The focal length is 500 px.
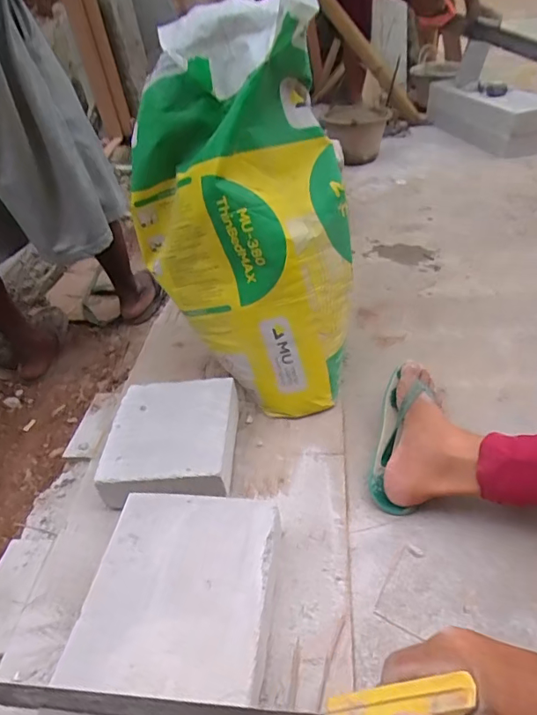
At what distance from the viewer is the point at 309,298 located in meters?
0.74

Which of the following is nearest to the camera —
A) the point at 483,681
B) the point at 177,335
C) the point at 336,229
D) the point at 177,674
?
the point at 483,681

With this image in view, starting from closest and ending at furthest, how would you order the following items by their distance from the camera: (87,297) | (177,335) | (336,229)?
(336,229), (177,335), (87,297)

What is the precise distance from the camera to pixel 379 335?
960mm

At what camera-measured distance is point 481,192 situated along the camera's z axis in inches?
56.02

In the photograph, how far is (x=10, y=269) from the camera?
1330mm

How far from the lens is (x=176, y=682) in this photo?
0.47 m

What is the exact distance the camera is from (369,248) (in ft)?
4.02

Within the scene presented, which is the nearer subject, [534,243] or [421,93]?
[534,243]

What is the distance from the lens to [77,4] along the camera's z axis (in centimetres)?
149.9

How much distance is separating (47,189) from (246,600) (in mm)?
763

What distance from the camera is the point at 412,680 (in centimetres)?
34.2

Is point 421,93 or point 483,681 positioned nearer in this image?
point 483,681

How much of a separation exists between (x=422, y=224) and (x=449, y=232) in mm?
81

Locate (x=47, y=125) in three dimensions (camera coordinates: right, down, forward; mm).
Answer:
(-372, -390, 854)

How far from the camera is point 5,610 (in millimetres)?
619

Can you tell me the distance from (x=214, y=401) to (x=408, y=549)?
333 mm

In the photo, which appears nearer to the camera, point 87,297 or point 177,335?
point 177,335

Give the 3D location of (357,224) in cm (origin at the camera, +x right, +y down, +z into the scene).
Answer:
(23.1, -34.4, 129.6)

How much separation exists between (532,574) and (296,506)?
0.29 meters

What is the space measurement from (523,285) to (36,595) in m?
1.04

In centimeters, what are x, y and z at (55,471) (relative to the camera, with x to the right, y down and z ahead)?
(-42.3, 22.7, 101.0)

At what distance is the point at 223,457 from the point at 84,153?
2.090 feet
